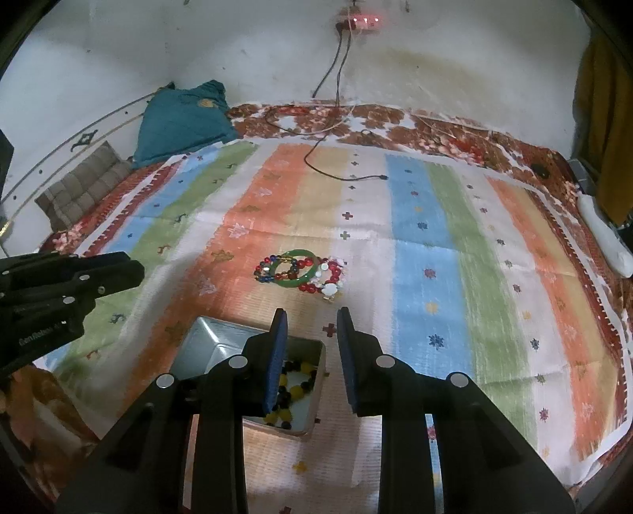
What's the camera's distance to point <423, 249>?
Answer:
37.5 centimeters
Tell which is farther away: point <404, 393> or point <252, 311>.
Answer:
point <252, 311>
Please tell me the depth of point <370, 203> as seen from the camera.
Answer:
46.7 centimeters
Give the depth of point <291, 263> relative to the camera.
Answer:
36.6 centimeters
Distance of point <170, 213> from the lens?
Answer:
46.3 centimeters
